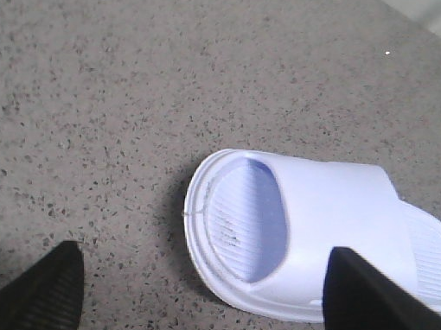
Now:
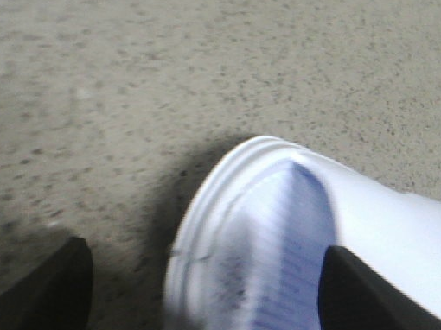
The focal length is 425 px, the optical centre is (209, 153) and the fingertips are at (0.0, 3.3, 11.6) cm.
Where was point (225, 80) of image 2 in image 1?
[194, 124]
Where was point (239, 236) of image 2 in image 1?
[221, 202]
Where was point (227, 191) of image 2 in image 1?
[206, 177]
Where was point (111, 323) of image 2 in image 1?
[162, 271]
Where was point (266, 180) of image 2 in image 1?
[232, 172]
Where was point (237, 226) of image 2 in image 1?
[218, 197]
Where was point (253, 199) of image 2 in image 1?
[225, 182]
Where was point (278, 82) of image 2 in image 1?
[231, 117]
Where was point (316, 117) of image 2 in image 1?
[265, 133]
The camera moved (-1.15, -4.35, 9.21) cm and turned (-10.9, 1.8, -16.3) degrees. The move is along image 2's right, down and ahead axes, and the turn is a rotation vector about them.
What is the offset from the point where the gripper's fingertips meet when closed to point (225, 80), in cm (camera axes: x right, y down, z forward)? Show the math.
Match in image 1: (194, 124)
Lens distortion: small
Without the rotation = (194, 124) rotated by (10.9, -1.8, 16.3) degrees = (201, 37)
Shift in y = 37 - 80 = -43 px
Pixels from centre = 37 - 153 = -116 px
Depth = (focal length * move down - pixels from centre * move ahead) / shift = (425 * (-4.35) - (-116) * 9.21) / (-43) = (-1848.75 - (-1068.36)) / (-43) = -780.39 / (-43) = 18.1 cm
Right of the camera = (x - centre x) * depth / focal length = (225 - 209) * 18.1 / 425 = 0.7 cm
Down from the camera = (y - centre y) * depth / focal length = (80 - 153) * 18.1 / 425 = -3.1 cm
From the fingertips = (right, down, depth) - fingertips = (0.7, -3.1, 18.1) - (0.0, 3.3, 11.6) = (0.7, -6.4, 6.5) cm
Would the fingertips close on that exact spot? no
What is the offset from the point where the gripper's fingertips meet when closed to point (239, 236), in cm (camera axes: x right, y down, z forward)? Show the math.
Match in image 1: (221, 202)
Lens distortion: small
Without the rotation = (221, 202) rotated by (10.9, -1.8, 16.3) degrees = (205, 121)
Shift in y = 121 - 236 = -115 px
Pixels from centre = 121 - 153 = -32 px
Depth = (focal length * move down - pixels from centre * move ahead) / shift = (425 * (-4.35) - (-32) * 9.21) / (-115) = (-1848.75 - (-294.72)) / (-115) = -1554.03 / (-115) = 13.5 cm
Right of the camera = (x - centre x) * depth / focal length = (239 - 209) * 13.5 / 425 = 1.0 cm
Down from the camera = (y - centre y) * depth / focal length = (236 - 153) * 13.5 / 425 = 2.6 cm
From the fingertips = (right, down, depth) - fingertips = (1.0, 2.6, 13.5) - (0.0, 3.3, 11.6) = (1.0, -0.7, 1.9) cm
Would the fingertips close on that exact spot? no
